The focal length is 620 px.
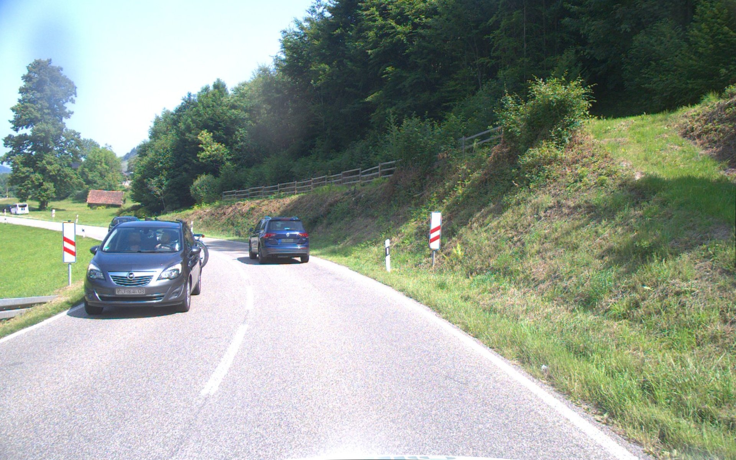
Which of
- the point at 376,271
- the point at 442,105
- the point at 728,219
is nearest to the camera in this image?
the point at 728,219

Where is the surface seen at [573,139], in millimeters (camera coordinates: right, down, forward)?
(5330, -2198, 16516)

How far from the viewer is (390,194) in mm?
28739

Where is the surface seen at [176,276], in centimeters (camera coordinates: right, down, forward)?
(-356, 87, 1116)

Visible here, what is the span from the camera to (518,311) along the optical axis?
29.6 feet

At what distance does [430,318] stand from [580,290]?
8.13ft

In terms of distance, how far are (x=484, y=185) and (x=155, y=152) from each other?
64190 mm

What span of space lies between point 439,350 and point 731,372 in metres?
3.58

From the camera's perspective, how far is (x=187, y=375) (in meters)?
6.41

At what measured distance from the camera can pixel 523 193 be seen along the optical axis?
14.8m

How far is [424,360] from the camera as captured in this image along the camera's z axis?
7.19m

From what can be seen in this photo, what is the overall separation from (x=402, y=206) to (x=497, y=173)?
8353 mm

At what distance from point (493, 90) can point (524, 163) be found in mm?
17741

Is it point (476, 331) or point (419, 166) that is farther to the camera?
point (419, 166)

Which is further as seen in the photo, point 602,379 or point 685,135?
point 685,135

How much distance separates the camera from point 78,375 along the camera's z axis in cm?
652

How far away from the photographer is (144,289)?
10916 mm

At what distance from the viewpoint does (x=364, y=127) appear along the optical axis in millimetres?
51530

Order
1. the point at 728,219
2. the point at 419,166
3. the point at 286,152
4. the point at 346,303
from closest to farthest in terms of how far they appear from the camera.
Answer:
the point at 728,219 < the point at 346,303 < the point at 419,166 < the point at 286,152

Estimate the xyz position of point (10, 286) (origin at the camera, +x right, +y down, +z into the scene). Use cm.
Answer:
(-1487, 236, 2532)

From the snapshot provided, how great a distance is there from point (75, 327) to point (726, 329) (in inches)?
345

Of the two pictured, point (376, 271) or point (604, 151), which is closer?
point (604, 151)

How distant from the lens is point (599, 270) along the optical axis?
28.7ft
